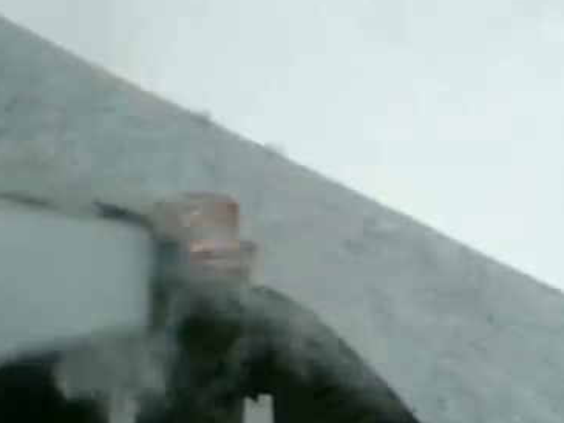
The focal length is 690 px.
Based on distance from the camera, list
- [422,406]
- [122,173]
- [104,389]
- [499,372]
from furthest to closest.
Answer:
[122,173] > [499,372] > [422,406] > [104,389]

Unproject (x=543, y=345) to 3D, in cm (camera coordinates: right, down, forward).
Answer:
(14.8, 7.6, 41.7)

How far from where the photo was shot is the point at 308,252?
1.367 ft

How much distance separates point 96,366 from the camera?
0.102 metres

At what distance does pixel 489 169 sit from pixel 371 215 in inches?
3.22

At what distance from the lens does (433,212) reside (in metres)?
0.481

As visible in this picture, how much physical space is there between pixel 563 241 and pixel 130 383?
0.404 metres

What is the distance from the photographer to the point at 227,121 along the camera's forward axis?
1.680ft

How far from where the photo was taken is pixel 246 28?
1.578 ft

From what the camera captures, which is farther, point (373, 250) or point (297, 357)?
point (373, 250)

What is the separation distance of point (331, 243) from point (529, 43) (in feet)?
0.548

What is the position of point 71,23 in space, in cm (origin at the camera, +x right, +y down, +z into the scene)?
(-16.5, -14.7, 53.1)

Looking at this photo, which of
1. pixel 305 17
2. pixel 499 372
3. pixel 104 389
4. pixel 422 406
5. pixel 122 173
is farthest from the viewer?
pixel 305 17

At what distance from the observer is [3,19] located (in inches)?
21.83

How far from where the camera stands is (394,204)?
48.8 cm

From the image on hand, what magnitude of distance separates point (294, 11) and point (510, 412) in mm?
276

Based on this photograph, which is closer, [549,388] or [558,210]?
[549,388]

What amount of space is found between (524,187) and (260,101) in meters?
0.185

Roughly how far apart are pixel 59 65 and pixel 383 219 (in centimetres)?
27.6

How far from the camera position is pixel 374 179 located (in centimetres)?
48.7

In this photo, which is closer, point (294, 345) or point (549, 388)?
point (294, 345)

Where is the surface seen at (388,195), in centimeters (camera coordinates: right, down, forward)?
(7.3, -1.1, 48.8)

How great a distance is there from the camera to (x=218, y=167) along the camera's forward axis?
0.473 meters
